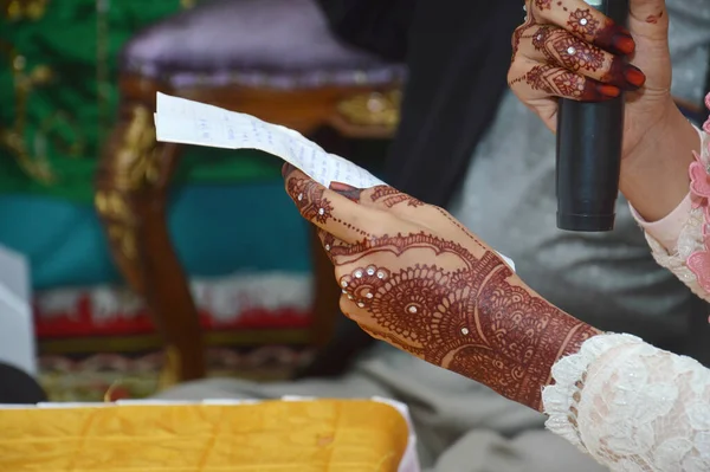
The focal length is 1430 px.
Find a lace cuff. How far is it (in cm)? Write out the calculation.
Pixel: (574, 386)
Endpoints: (552, 431), (602, 335)
Size in the image = √((602 − 552)² + (431 − 335)²) = 108 px
Actual size ≈ 7.2 cm
Distance = focal length × actual size ÷ size in the image = 1430 × 7.2 ÷ 108 = 95.3 cm
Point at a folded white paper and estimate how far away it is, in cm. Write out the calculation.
Pixel: (255, 135)
Endpoints: (155, 110), (514, 266)
Size in the image = √((514 − 155)² + (266 − 110)²) = 391 px
Actual size ≈ 25.9 cm
Distance = focal length × actual size ÷ size in the image = 1430 × 25.9 ÷ 391 = 94.7 cm
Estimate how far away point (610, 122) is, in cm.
96.9
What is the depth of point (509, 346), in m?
0.96
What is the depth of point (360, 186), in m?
0.97
